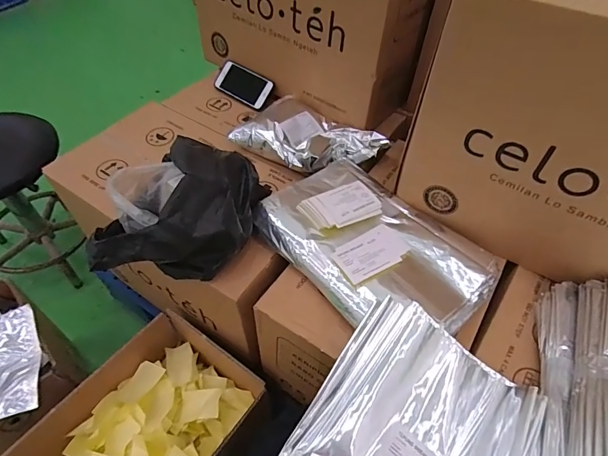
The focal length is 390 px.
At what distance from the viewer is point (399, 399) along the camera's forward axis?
41.9 cm

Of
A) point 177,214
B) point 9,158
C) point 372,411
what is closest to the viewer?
point 372,411

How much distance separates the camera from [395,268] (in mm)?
510

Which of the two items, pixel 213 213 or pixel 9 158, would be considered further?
pixel 9 158

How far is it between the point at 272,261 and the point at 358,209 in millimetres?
148

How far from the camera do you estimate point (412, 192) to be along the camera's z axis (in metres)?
0.602

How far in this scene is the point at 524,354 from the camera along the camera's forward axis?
488 millimetres

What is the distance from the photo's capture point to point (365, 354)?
43.4 centimetres

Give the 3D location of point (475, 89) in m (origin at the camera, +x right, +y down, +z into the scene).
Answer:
(0.200, -0.162, 0.448)

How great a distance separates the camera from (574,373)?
437mm

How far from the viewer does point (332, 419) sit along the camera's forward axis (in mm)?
403

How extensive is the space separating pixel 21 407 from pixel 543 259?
81.3cm

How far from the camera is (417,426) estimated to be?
41.1 cm

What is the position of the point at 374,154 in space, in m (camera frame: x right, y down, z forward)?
(0.122, -0.128, 0.669)

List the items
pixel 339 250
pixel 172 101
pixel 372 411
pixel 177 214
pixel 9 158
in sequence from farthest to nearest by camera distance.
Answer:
1. pixel 9 158
2. pixel 172 101
3. pixel 339 250
4. pixel 177 214
5. pixel 372 411

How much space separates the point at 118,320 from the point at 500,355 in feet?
2.999

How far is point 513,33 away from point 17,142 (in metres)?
1.057

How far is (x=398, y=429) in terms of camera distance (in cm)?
40.8

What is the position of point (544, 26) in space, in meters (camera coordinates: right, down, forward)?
(0.232, -0.194, 0.370)

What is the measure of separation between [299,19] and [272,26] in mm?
72

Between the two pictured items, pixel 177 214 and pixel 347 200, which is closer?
pixel 177 214

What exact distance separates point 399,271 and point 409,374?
0.133 m
